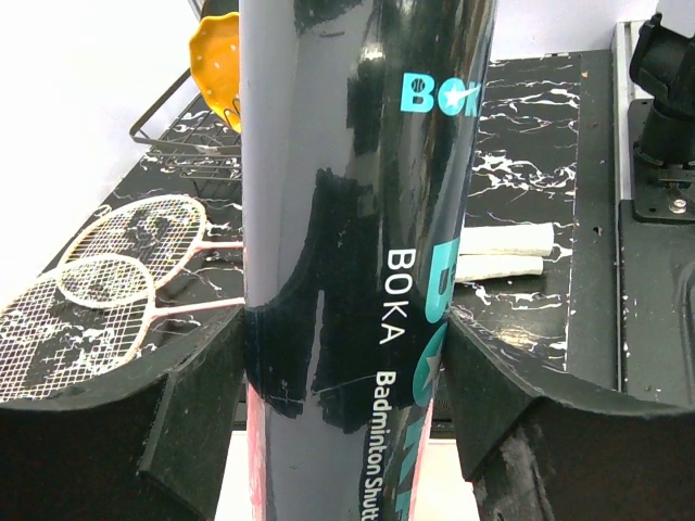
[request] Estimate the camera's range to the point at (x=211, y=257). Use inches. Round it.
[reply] 22
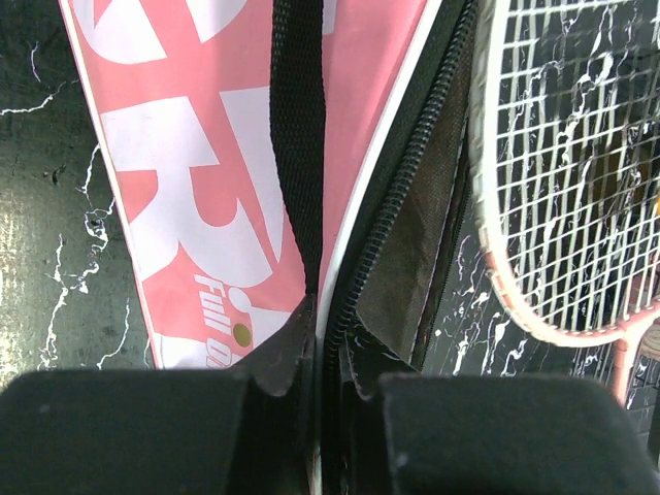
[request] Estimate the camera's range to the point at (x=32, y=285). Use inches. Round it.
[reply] 8
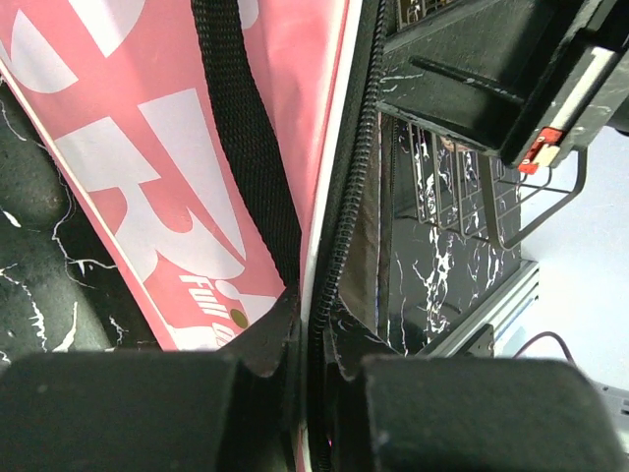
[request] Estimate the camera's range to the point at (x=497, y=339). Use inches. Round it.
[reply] 25
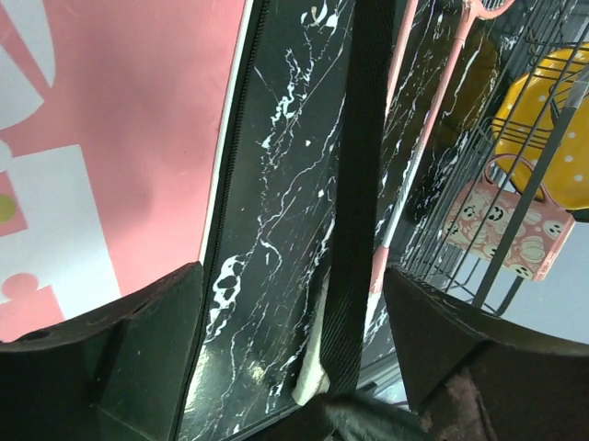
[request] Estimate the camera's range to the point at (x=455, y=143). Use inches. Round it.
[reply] 17
